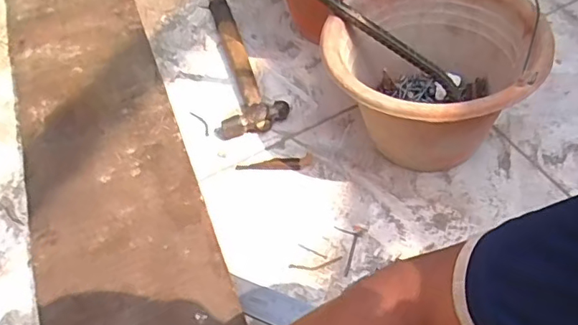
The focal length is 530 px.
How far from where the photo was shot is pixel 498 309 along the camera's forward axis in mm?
243

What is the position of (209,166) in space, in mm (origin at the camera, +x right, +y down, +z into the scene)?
(-106, 5, 727)

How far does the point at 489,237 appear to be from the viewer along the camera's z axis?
0.29 meters

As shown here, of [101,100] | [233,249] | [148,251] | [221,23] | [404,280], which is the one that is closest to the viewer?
[404,280]

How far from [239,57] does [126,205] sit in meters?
0.30

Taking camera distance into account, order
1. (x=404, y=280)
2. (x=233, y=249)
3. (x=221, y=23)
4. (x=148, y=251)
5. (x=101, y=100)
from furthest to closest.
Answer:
1. (x=221, y=23)
2. (x=101, y=100)
3. (x=233, y=249)
4. (x=148, y=251)
5. (x=404, y=280)

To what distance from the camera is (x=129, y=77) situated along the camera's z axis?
760 millimetres

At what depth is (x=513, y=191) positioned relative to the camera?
63.9cm

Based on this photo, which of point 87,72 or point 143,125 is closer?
point 143,125

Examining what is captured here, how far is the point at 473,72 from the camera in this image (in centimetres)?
70.5

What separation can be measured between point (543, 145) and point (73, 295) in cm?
58.8

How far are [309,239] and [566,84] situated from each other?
433mm

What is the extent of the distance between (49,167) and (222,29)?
347 millimetres

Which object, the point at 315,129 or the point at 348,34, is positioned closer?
the point at 348,34

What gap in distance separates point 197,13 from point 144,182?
0.41 m

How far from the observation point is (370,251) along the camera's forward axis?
61.8 centimetres

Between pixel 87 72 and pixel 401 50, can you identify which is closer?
pixel 401 50

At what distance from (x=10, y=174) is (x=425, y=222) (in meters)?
0.56

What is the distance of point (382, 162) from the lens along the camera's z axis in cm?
69.2

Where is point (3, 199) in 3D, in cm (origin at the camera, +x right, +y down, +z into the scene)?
(-37.6, 4.9, 73.4)

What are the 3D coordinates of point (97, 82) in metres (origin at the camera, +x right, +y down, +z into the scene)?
(-0.263, -0.111, 0.759)

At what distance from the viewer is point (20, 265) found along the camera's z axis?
2.184ft

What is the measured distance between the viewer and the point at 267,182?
0.70 meters
